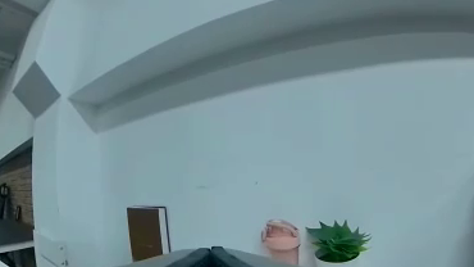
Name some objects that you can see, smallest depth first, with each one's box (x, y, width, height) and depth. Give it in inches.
- pink cup: [261, 220, 39, 46]; 16.6 in
- brown book: [127, 207, 43, 55]; 24.5 in

